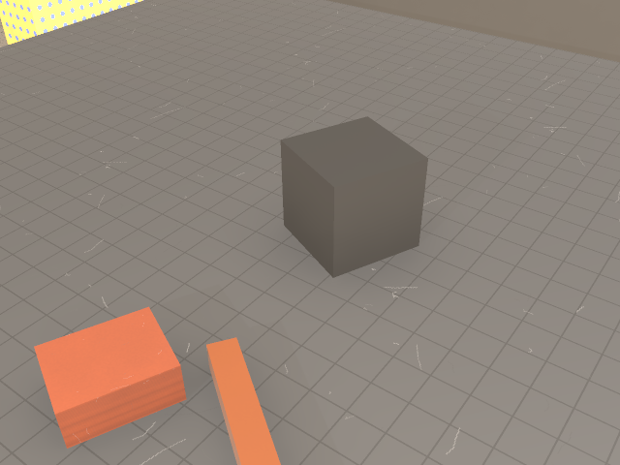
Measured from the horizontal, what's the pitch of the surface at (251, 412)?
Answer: around 0 deg
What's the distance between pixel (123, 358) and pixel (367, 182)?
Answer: around 12.0cm
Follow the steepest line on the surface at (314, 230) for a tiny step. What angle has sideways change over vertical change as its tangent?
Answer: around 0 deg
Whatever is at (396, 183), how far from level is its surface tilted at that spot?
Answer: around 90 deg
